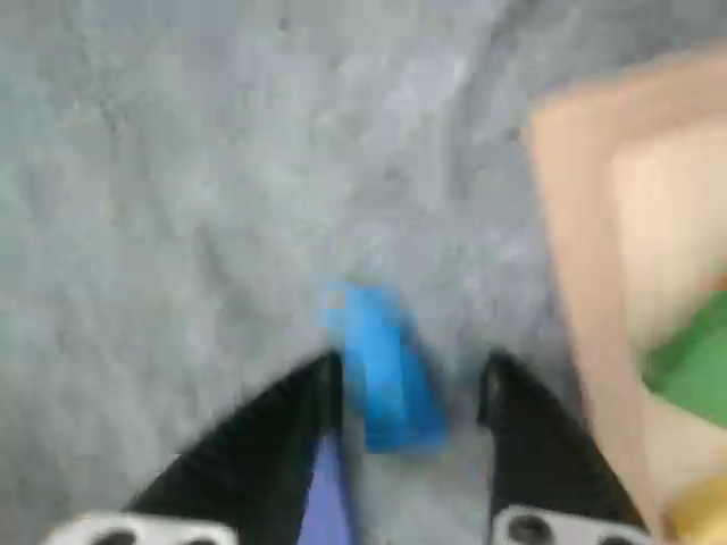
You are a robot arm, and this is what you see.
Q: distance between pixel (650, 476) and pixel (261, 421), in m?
0.098 m
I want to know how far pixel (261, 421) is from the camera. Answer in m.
0.097 m
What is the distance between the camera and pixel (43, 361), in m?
0.135 m
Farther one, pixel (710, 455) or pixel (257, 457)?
pixel (710, 455)
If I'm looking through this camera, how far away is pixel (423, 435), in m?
0.122 m
